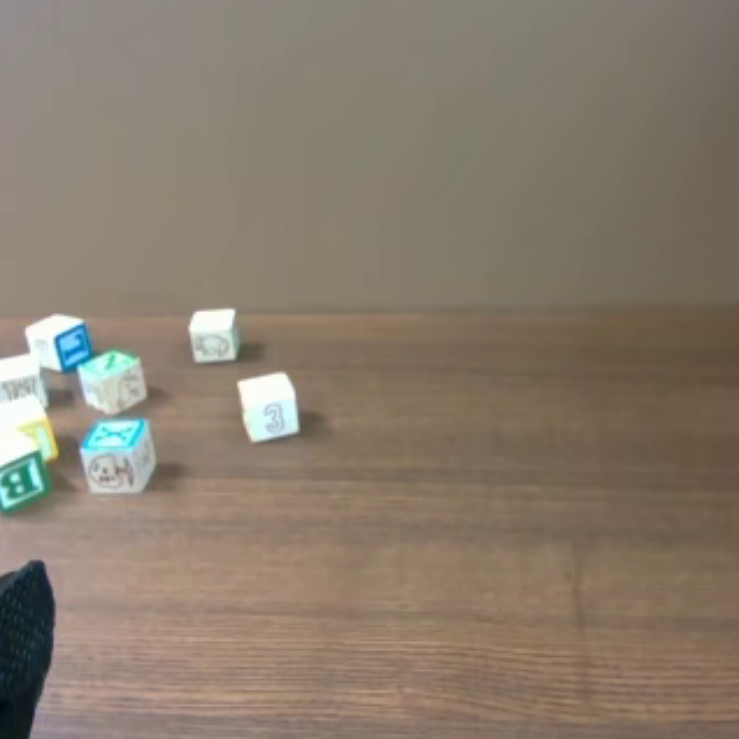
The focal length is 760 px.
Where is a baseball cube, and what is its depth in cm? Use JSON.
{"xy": [122, 442], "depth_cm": 41.2}
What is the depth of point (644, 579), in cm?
35.1
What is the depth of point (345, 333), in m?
0.599
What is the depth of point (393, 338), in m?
0.588
